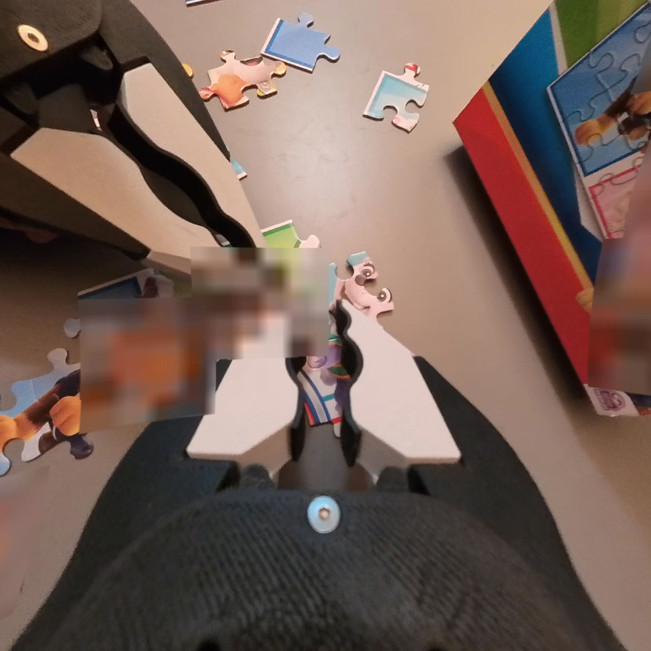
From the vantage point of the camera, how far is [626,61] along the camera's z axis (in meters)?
0.102

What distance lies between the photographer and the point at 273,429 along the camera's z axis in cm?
6.9

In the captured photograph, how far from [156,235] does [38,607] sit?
0.616ft

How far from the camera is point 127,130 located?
10.0cm

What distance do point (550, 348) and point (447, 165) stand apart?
0.128m

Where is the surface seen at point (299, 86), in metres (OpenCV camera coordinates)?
(-0.017, -0.160, 0.183)

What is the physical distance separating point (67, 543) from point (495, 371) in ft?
0.790

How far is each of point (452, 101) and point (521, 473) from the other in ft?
0.737

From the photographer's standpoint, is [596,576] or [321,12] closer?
[596,576]

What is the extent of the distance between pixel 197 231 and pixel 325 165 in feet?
0.332

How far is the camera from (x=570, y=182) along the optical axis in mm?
124

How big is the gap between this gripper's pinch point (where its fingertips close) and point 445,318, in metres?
0.071

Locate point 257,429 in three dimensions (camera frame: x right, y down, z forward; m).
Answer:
(-0.017, 0.026, 0.069)

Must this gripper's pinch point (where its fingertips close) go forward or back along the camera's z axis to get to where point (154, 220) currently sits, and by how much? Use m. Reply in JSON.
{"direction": "back", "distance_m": 0.049}

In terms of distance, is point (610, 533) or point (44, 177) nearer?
point (44, 177)

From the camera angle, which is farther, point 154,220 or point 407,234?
point 407,234

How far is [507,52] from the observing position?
0.624ft

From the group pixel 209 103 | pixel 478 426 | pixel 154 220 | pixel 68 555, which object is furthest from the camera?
pixel 209 103

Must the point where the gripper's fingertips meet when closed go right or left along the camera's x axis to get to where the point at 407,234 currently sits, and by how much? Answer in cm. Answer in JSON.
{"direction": "right", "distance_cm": 5.0}

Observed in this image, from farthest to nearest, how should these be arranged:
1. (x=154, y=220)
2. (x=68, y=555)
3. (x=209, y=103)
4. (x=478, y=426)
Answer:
(x=209, y=103)
(x=68, y=555)
(x=154, y=220)
(x=478, y=426)

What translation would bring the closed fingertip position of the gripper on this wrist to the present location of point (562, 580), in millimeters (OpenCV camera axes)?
(39, 57, -107)

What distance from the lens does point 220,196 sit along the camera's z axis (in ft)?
0.399

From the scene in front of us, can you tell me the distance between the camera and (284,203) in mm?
169

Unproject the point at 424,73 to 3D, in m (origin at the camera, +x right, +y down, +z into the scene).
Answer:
(0.068, -0.173, 0.187)

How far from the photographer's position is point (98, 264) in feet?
0.526

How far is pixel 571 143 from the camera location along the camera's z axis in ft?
0.395

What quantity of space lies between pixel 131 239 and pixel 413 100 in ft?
0.639
